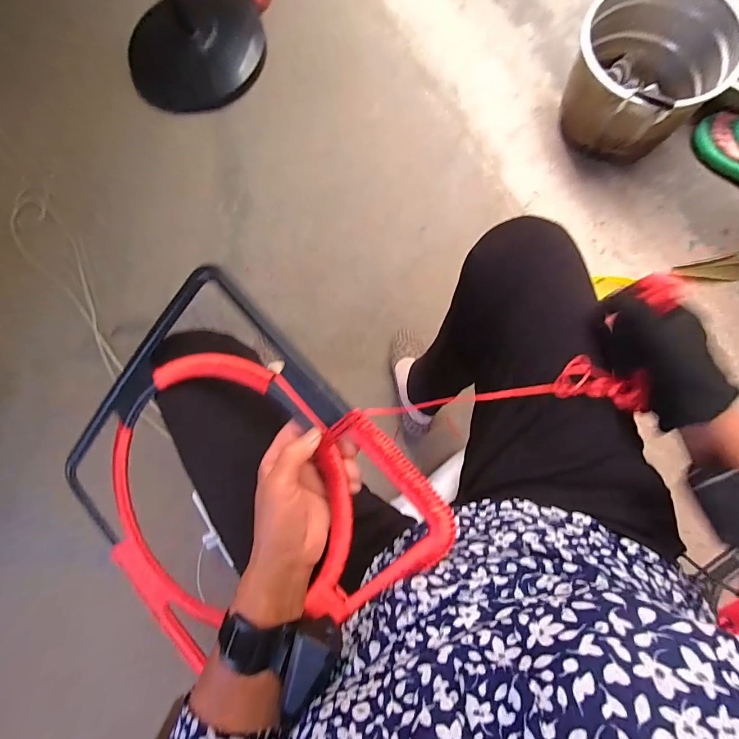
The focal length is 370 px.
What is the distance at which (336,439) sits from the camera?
0.317 metres

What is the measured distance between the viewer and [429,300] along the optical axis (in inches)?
35.52

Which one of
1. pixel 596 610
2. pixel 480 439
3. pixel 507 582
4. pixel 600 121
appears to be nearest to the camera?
pixel 596 610

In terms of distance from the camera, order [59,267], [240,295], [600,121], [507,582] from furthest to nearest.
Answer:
[59,267]
[600,121]
[240,295]
[507,582]

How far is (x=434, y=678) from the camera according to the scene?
22.2 centimetres

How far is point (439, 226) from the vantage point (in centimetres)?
94.0

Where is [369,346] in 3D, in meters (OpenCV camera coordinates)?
(-0.001, -0.053, 0.898)

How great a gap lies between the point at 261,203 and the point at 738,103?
119.3 centimetres

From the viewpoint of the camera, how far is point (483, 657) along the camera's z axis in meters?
0.219

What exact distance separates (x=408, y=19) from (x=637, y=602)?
4.633ft

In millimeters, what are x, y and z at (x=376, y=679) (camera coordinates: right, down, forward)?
(5, 205, 238)

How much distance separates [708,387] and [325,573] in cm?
36.0

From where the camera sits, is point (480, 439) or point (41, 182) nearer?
point (480, 439)

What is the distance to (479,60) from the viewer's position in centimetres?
105.5

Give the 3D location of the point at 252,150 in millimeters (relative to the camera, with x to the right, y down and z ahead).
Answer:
(-319, -596, 1048)

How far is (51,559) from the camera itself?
1370 millimetres

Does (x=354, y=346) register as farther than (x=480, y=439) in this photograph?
Yes

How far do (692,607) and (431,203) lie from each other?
37.02 inches

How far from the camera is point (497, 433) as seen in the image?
1.375 feet

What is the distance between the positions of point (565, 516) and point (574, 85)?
3.290 feet

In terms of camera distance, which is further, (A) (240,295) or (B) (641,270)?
(B) (641,270)

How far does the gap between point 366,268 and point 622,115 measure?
25.24 inches

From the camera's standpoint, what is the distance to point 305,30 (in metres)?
1.071
